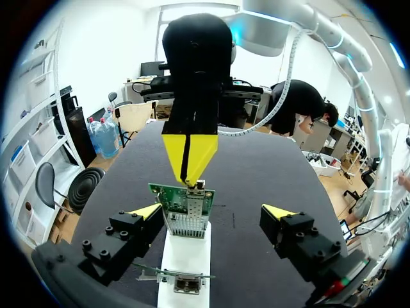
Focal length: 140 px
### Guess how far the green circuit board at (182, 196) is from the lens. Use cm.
~13 centimetres

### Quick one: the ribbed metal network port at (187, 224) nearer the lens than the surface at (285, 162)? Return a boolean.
True

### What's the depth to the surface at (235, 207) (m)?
~0.27 metres

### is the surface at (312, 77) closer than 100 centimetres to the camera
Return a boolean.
False

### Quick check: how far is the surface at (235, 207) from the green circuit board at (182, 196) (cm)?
~18 centimetres

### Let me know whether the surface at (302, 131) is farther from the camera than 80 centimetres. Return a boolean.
True

